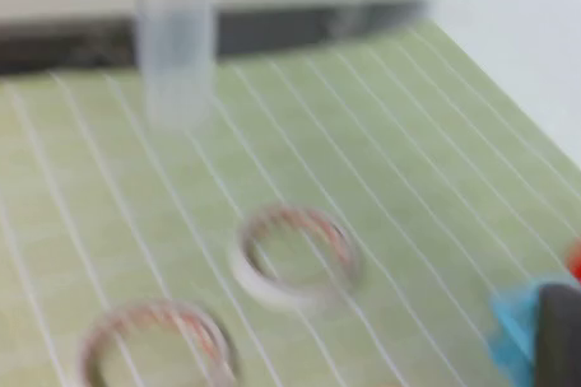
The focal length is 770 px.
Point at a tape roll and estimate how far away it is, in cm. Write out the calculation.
Location: (184, 317)
Opposite edges: (77, 360), (229, 360)
Size in the image = 229 − 77 = 152 px
Actual size ≈ 9.7 cm
Depth = focal length × actual size / size in the image = 770 × 9.7 / 152 = 49.1 cm
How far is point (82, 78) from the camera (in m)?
0.687
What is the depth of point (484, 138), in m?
0.779
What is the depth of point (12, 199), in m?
0.571
